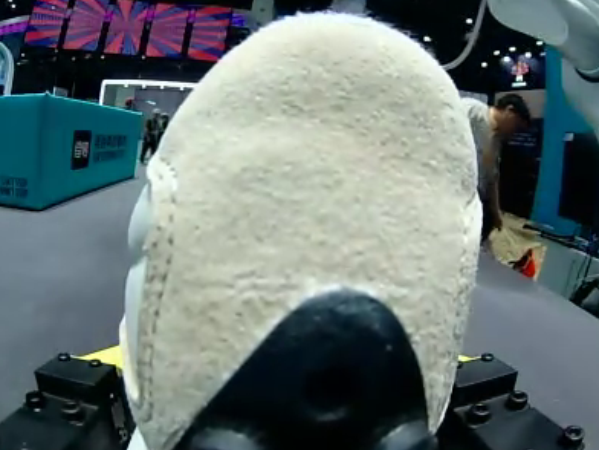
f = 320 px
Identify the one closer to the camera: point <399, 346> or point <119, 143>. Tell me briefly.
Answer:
Checking point <399, 346> against point <119, 143>, the one with less depth is point <399, 346>.
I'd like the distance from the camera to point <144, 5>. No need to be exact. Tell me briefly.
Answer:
Point <144, 5> sits 4004mm from the camera.
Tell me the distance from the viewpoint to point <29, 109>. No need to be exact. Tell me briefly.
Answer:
The estimated depth of point <29, 109> from the camera is 262mm.
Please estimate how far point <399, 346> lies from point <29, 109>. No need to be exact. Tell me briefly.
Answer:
distance from point <399, 346> to point <29, 109> is roughly 424mm
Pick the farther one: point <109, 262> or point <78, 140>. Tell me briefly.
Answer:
Comparing point <109, 262> with point <78, 140>, the object at greater depth is point <78, 140>.
